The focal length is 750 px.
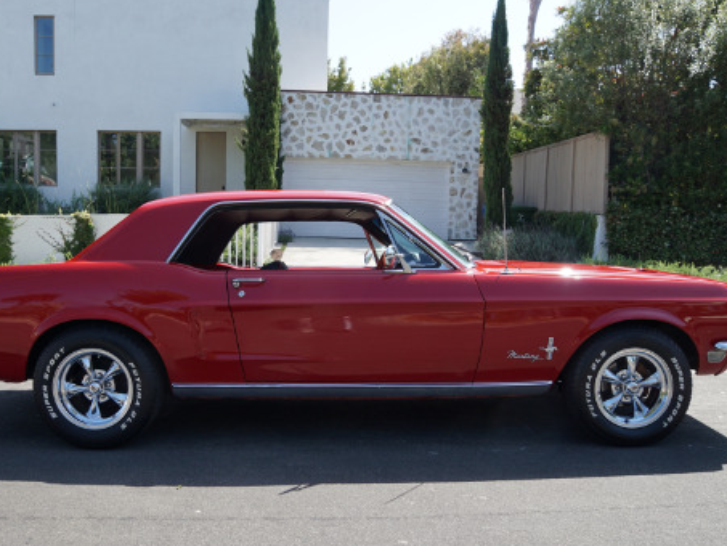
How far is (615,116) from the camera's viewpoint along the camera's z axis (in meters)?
14.5

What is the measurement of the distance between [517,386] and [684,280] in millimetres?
1329

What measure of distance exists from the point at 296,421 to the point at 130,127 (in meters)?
17.3

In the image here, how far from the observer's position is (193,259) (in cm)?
507

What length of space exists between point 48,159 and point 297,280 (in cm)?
1866

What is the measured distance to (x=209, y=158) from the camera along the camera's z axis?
2195cm

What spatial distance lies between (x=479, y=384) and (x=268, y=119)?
14739mm

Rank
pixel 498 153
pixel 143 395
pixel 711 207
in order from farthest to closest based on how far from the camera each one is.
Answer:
pixel 498 153 → pixel 711 207 → pixel 143 395

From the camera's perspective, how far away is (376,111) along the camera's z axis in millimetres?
20286

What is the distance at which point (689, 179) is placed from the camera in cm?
1417

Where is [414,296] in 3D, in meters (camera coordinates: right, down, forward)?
(0.31, 0.14, 4.63)

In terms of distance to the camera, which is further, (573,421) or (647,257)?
(647,257)

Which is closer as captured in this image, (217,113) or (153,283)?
(153,283)

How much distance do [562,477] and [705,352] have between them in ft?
4.49

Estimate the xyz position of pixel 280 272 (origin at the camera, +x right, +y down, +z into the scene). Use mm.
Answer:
(-523, -5, 4689)

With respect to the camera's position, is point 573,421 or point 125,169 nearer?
point 573,421

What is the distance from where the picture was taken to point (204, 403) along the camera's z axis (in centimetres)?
591

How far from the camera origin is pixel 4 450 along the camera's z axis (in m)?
4.66

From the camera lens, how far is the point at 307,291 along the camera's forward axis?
15.2 feet

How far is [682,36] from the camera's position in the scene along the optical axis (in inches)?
541

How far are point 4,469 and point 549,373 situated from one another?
3.36 meters

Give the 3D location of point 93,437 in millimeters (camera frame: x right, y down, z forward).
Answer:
(-1685, 1028, 4609)

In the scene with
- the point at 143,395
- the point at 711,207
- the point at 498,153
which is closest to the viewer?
the point at 143,395
